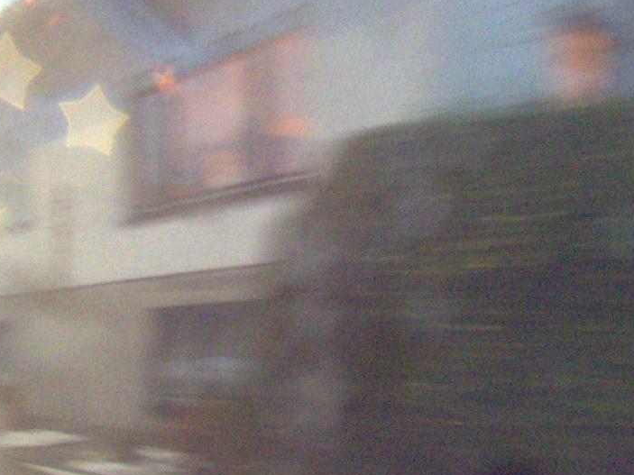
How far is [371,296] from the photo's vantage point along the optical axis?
16.9ft

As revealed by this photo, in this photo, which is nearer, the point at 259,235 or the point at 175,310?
the point at 259,235

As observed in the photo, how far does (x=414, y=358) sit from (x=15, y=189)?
337 inches

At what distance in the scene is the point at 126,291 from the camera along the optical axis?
970cm

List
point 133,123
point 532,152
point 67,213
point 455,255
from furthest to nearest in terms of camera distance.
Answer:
point 67,213
point 133,123
point 455,255
point 532,152

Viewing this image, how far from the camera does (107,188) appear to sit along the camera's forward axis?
10055 millimetres

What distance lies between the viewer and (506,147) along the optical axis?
177 inches

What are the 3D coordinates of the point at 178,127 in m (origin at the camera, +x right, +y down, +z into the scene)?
(-1.42, -1.09, 9.47)

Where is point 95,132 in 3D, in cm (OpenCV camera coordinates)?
(-247, -113, 1031)

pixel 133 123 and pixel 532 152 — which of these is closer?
pixel 532 152

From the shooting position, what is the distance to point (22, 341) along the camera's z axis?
11879 mm

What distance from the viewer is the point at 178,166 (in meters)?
9.45

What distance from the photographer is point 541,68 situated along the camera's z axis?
4.37 metres

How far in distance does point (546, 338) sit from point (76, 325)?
7350 millimetres

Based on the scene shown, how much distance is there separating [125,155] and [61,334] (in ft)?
7.52

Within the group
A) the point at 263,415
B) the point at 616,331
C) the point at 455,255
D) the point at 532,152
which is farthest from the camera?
the point at 263,415

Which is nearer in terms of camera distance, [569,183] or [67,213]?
[569,183]

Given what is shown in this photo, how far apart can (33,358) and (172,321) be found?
285 centimetres

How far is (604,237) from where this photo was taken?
403 cm

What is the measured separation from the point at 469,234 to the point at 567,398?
987 mm

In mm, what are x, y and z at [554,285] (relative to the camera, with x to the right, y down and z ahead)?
(1121, 218, 4185)

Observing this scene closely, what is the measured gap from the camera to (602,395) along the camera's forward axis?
3.97 meters

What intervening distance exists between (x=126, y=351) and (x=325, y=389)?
519 cm
